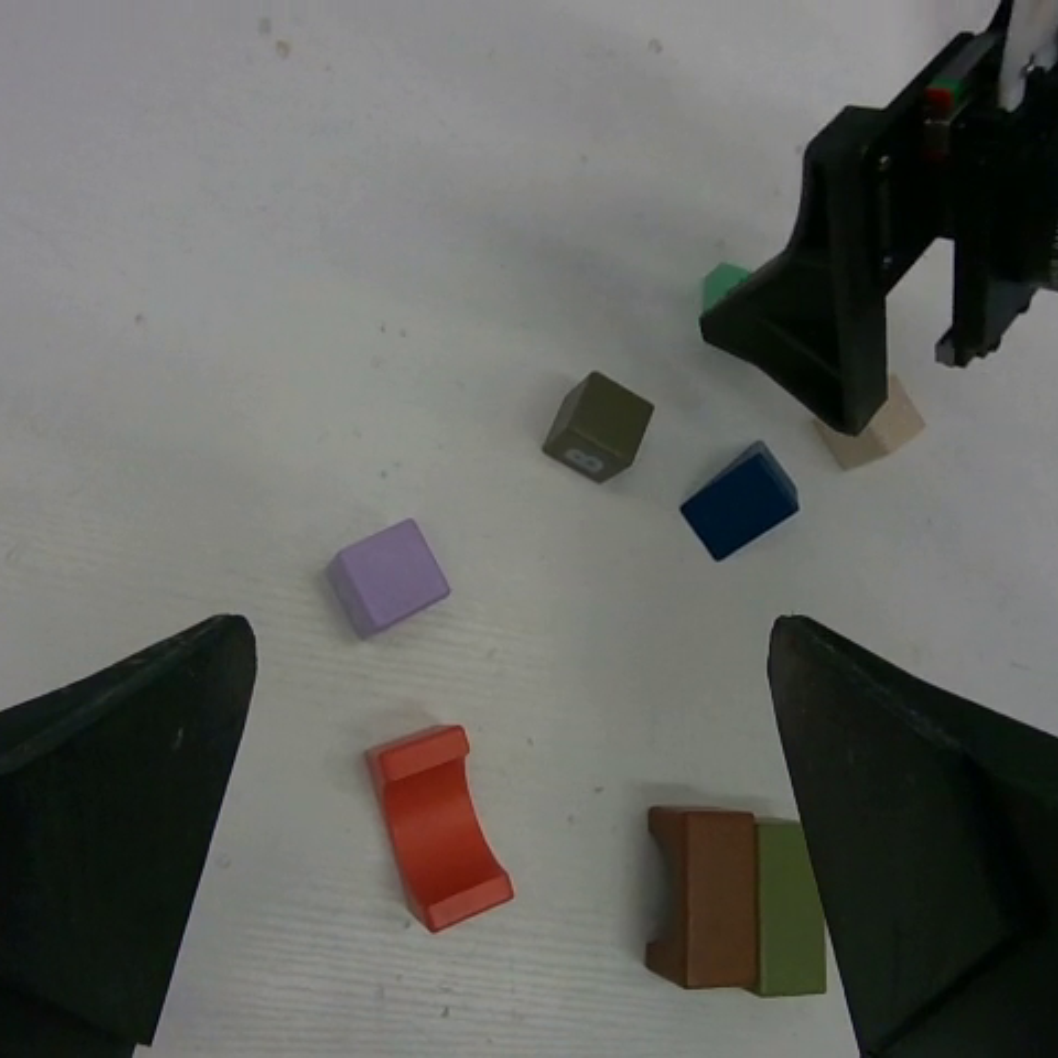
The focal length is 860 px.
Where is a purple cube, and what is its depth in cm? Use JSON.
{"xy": [386, 578], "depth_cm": 28.4}
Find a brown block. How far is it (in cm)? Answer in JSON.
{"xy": [704, 948], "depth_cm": 29.6}
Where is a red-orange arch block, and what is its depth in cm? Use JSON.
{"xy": [455, 880], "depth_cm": 28.0}
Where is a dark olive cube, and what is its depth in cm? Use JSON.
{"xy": [602, 424], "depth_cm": 32.8}
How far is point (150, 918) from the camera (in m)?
0.117
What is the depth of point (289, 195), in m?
0.332
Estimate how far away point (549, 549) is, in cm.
34.0
